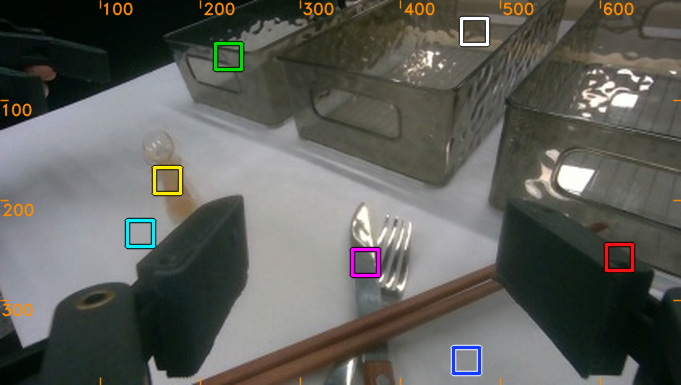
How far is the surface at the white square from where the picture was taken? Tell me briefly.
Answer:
Its depth is about 17in.
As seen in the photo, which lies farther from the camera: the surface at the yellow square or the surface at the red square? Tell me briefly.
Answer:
The surface at the yellow square lies farther out.
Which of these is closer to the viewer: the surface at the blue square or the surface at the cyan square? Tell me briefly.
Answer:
Going with the surface at the blue square.
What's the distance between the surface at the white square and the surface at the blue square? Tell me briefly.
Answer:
15in
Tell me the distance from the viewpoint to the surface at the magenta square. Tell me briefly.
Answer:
It's roughly 8in from the lens.
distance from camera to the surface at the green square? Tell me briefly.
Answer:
The depth is 12in.
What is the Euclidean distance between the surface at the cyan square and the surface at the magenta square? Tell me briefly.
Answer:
Estimated: 7in.
